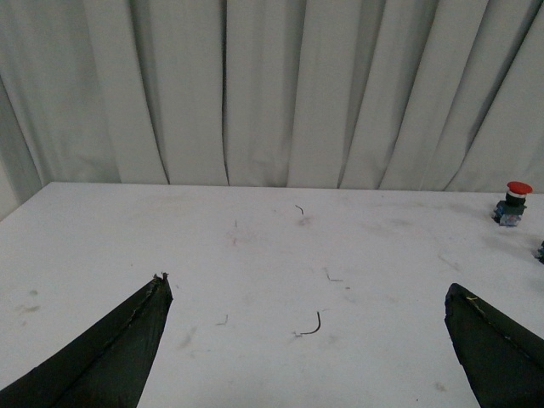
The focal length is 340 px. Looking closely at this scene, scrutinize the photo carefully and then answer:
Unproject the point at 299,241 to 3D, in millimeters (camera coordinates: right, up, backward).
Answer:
(44, -53, -548)

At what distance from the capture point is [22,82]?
1.852 ft

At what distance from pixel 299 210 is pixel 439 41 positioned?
35.4cm

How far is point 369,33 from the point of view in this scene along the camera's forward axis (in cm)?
53.7

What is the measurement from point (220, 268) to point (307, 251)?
0.14m

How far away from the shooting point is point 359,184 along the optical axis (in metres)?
0.70

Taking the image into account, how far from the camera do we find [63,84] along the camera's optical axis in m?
0.57

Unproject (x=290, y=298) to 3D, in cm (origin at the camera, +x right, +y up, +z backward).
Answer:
(2.3, -11.6, -44.1)

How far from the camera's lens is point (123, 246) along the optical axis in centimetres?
52.3

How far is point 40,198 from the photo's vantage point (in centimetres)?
63.8

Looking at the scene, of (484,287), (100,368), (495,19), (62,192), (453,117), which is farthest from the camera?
(62,192)

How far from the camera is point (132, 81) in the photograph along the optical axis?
0.56 m

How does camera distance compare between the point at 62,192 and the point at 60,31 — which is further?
the point at 62,192

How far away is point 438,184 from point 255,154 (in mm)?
384

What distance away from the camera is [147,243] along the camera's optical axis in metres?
0.53

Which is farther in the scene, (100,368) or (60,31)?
(60,31)

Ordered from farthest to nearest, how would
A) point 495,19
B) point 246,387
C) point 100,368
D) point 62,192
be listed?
point 62,192 → point 495,19 → point 246,387 → point 100,368

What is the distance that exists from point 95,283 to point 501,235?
0.65 m

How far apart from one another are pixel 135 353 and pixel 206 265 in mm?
419

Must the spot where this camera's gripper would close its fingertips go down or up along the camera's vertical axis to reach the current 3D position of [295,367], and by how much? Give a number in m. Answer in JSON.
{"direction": "down", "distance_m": 0.146}

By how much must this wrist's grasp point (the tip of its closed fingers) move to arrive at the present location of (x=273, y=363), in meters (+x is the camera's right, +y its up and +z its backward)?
(-0.008, -0.143, -0.258)

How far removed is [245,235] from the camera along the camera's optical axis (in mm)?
559

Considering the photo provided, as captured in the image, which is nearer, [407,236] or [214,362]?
[214,362]

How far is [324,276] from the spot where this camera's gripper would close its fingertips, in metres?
0.39

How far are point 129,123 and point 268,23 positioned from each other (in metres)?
0.29

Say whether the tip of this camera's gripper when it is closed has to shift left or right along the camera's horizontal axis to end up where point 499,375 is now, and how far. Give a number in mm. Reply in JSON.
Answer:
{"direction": "right", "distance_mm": 44}

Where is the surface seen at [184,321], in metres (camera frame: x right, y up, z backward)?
(-0.105, -0.134, -0.402)
